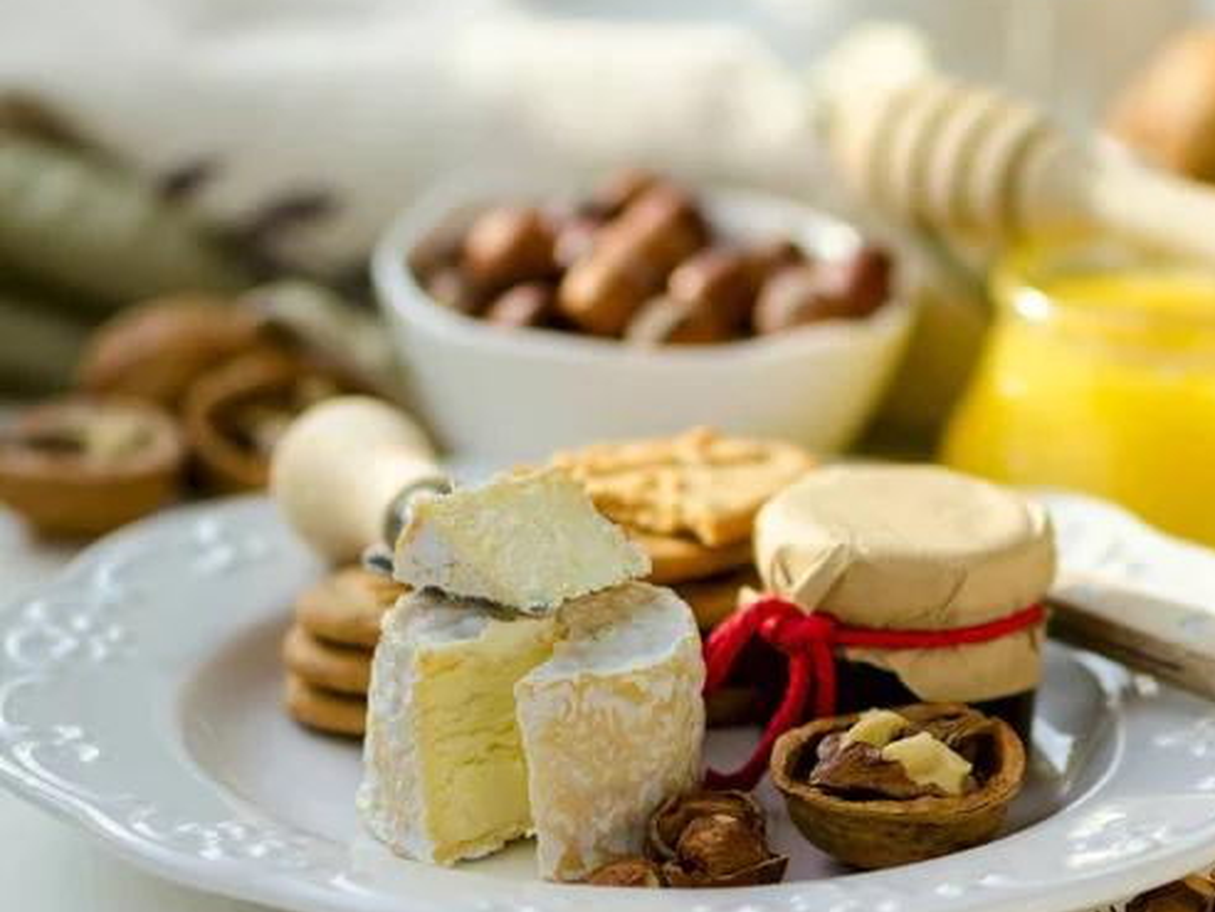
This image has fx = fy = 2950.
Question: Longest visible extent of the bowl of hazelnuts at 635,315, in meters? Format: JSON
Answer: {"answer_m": 0.109}

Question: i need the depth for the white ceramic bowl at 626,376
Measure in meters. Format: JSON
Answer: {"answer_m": 0.586}

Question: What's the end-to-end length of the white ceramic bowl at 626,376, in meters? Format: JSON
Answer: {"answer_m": 0.101}

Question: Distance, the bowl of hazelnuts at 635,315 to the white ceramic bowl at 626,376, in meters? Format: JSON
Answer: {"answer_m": 0.023}

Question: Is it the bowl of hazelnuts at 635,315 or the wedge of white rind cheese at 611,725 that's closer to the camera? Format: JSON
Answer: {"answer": "wedge of white rind cheese"}

